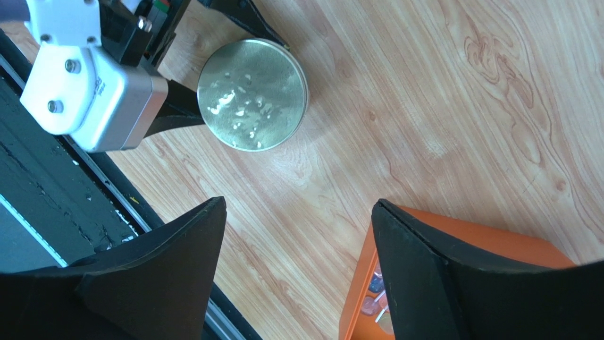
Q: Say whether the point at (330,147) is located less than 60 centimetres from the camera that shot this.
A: yes
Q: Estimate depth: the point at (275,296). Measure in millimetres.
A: approx. 366 millimetres
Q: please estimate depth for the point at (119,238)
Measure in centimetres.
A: approx. 37.0 centimetres
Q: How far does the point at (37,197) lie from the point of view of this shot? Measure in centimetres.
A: approx. 36.2 centimetres
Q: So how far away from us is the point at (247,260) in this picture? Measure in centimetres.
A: approx. 35.5 centimetres
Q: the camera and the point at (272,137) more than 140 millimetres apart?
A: yes
